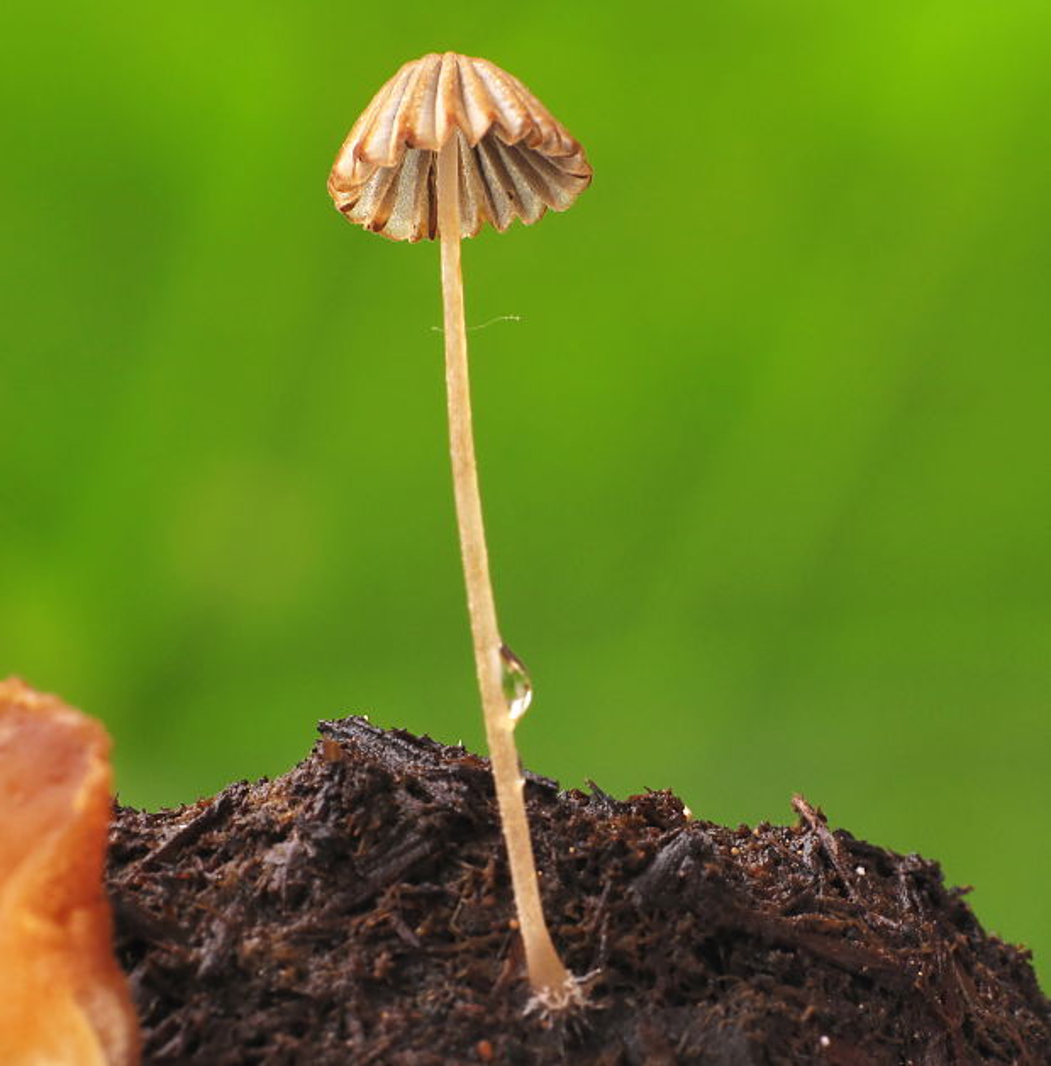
> Point (468, 804) — depth?
10.3 centimetres
> The water droplet at (516, 683) — depth?
9.3 centimetres
> Point (428, 131) — depth?
9.0 centimetres
> The brown mushroom at (451, 195) — depth?
9.2 centimetres
> Point (578, 831) — depth?
10.3 centimetres
